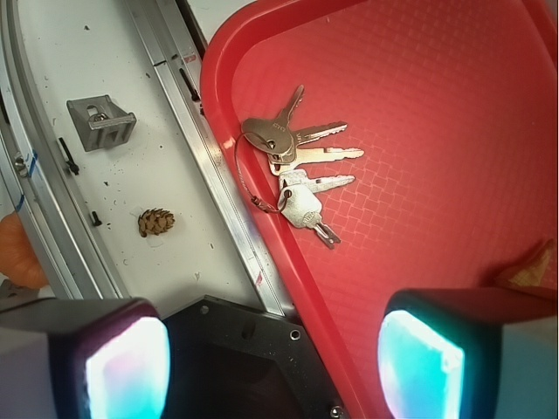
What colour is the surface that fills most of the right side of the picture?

Red

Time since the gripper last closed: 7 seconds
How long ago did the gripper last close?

The gripper last closed 7 seconds ago.

From this vantage point, how far off is the point at pixel [533, 267]?

About 0.186 meters.

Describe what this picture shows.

A bunch of keys on a wire ring lies at the edge of a red tray, next to a white surface with metal rails, a small pine cone and a metal bracket, with the dark gripper at the bottom.

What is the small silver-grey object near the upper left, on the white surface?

A metal bracket

